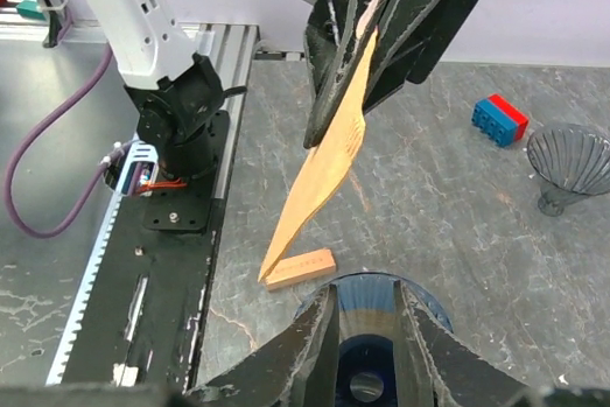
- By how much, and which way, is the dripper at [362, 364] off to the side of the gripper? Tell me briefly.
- 0.4 cm left, approximately.
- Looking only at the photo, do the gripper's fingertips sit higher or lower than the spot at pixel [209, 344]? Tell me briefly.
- In the photo, the gripper's fingertips appear higher than the spot at pixel [209, 344].
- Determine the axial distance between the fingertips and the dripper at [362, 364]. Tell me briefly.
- 7.4 cm forward.
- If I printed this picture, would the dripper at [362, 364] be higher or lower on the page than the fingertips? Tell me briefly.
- In the picture, the dripper at [362, 364] appears lower than the fingertips.
